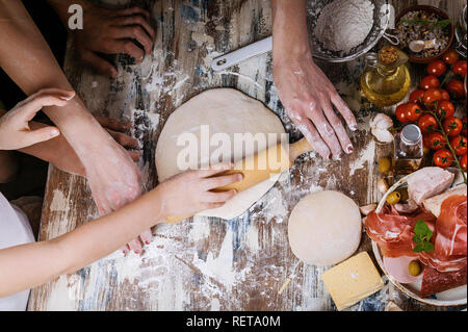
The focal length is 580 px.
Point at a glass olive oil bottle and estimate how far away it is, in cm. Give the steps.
Position in the image: (386, 76)
Endpoints: (381, 105), (391, 46)
Size in pixels = √((391 − 381)² + (105 − 46)²) = 60 px
Actual size ≈ 12.4 cm
Depth = focal length × actual size ÷ size in pixels = 580 × 12.4 ÷ 60 = 119.9 cm
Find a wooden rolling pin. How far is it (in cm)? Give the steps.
Position in the image: (260, 168)
Endpoints: (165, 220), (308, 142)
Size in pixels = √((308 − 165)² + (220 − 142)²) = 163 px
Actual size ≈ 33.5 cm
Depth = focal length × actual size ÷ size in pixels = 580 × 33.5 ÷ 163 = 119.2 cm
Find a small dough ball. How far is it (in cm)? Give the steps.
Position in the image: (325, 228)
Endpoints: (299, 258), (349, 199)
Size in pixels = √((349 − 299)² + (258 − 199)²) = 77 px
Actual size ≈ 16.2 cm
Depth = focal length × actual size ÷ size in pixels = 580 × 16.2 ÷ 77 = 122.0 cm
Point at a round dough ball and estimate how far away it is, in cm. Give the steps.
Position in the image: (218, 121)
Endpoints: (192, 98), (257, 200)
Size in pixels = √((257 − 192)² + (200 − 98)²) = 121 px
Actual size ≈ 26.6 cm
Depth = focal length × actual size ÷ size in pixels = 580 × 26.6 ÷ 121 = 127.5 cm
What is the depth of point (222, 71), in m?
1.324
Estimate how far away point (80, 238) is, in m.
1.155
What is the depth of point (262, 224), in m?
1.248
